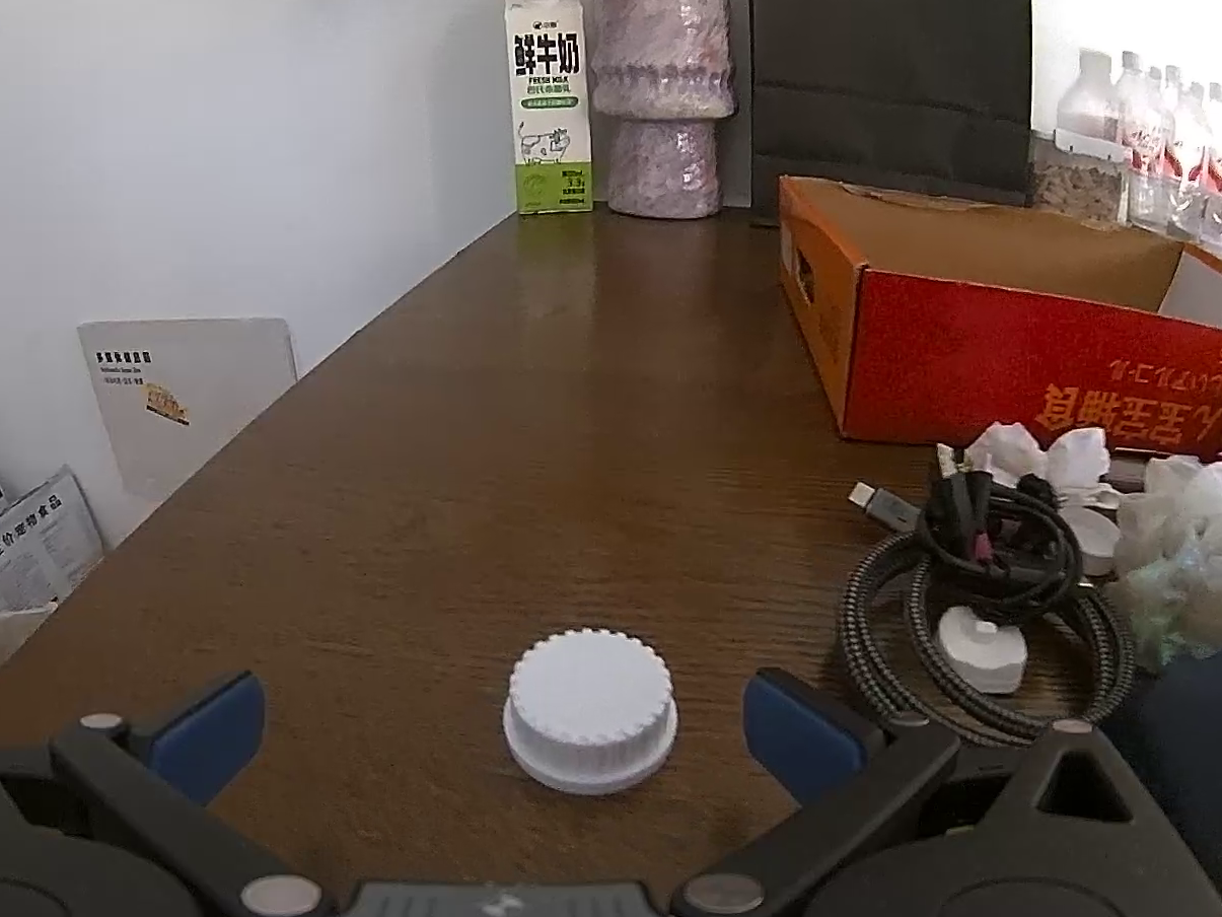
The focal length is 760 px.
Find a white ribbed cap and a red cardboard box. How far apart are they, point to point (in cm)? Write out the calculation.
White ribbed cap: pixel (588, 718), depth ≈ 16.1 cm
Red cardboard box: pixel (948, 320), depth ≈ 24.6 cm
Gap in the image plane ≈ 18.8 cm
Depth gap = 24.6 − 16.1 = 8.5 cm
Straight-line distance = √(gap in the image plane² + depth gap²) = √(18.8² + 8.5²) = 20.6 cm
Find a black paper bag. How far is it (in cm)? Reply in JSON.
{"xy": [886, 8], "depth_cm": 48.4}
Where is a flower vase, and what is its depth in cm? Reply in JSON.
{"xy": [661, 54], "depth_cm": 55.6}
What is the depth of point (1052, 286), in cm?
41.8
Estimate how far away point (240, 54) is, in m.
0.789
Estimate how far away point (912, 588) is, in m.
0.182
